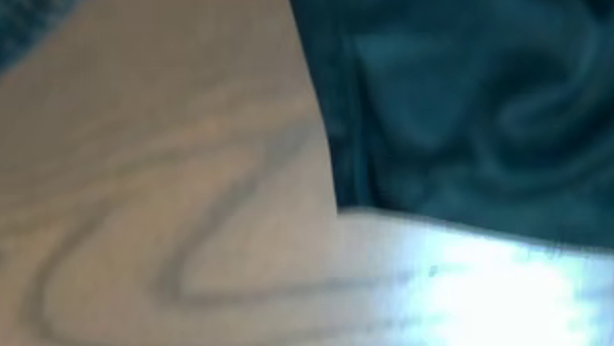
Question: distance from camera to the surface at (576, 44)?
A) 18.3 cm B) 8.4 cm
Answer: A

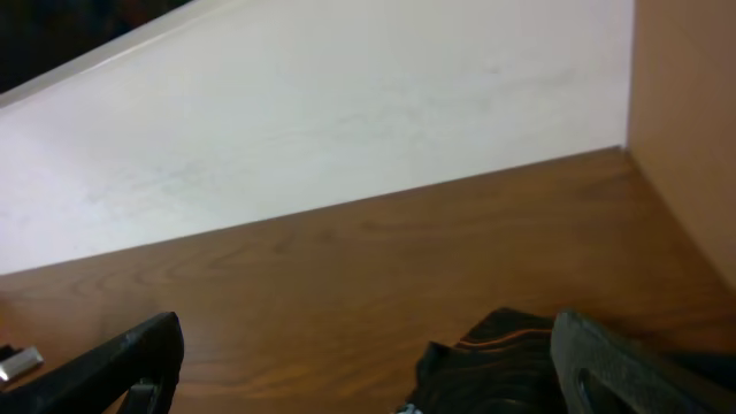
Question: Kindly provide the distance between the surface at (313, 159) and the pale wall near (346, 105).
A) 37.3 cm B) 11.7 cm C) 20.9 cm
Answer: B

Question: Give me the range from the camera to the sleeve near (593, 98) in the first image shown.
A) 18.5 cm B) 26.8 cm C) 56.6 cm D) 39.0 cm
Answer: A

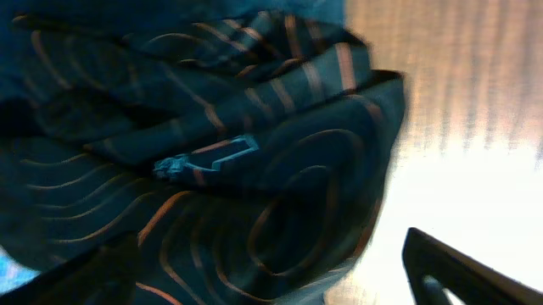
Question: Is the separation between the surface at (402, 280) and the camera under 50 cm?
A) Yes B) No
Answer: A

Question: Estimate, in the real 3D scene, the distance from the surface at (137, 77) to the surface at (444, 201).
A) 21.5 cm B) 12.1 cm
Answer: A

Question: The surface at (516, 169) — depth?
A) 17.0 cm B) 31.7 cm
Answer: A

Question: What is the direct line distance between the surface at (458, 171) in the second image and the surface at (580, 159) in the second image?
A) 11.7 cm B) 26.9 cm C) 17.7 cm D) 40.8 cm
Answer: C

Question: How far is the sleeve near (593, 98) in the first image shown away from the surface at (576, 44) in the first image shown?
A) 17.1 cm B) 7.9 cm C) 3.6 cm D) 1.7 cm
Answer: D

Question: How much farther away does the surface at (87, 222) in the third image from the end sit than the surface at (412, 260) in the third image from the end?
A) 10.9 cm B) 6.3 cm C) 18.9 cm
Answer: B

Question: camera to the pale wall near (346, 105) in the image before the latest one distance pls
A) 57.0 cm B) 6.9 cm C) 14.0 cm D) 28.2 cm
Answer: A

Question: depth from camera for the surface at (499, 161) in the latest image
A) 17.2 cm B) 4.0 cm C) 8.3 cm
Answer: A

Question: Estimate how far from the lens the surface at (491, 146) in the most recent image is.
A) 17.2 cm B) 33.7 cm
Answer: A

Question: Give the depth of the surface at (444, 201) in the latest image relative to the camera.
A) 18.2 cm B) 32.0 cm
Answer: A

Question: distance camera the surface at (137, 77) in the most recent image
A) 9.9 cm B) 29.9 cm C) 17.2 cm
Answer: C

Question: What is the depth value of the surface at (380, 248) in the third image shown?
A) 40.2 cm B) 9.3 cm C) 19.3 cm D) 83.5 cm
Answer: C

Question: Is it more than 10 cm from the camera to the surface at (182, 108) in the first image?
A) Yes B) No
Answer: A

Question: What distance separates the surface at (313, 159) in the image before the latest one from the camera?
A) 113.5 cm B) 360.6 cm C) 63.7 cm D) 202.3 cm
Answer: C

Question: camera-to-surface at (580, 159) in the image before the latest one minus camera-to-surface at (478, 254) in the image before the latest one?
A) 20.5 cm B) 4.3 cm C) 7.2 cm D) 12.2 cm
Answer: C

